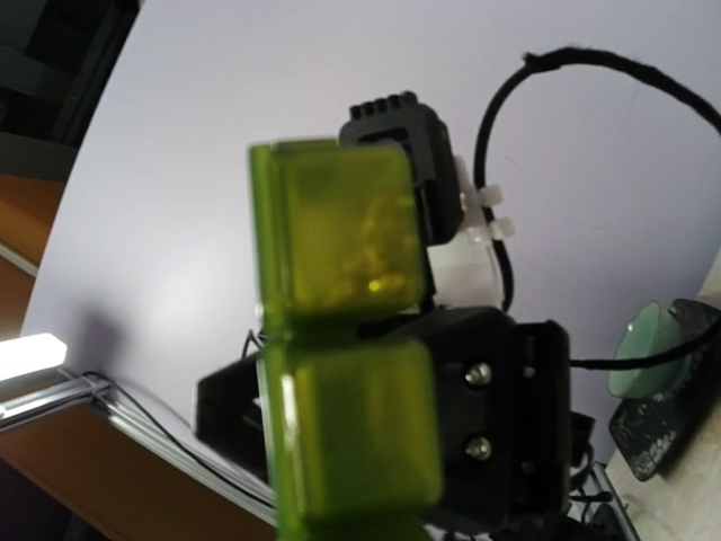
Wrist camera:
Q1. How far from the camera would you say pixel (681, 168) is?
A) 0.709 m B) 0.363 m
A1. A)

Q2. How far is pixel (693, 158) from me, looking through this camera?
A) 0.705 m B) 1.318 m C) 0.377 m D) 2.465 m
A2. A)

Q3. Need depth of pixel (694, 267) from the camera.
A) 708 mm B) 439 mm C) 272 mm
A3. A)

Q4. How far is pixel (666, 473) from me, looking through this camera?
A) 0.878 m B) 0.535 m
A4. B)

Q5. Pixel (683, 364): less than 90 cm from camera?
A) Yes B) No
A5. A)

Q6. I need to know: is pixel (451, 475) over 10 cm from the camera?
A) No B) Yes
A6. B)

